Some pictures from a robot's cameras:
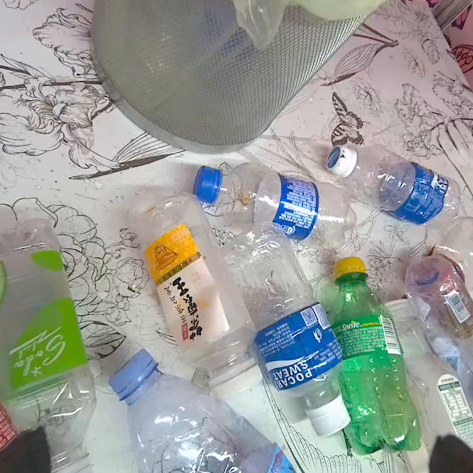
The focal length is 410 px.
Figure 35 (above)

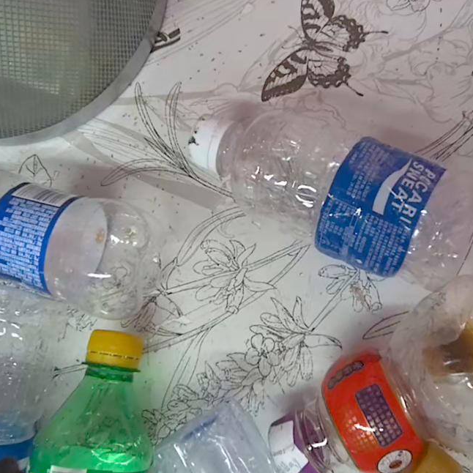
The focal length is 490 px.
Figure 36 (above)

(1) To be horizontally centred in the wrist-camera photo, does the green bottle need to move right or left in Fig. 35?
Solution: Left.
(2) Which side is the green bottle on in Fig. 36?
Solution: Left.
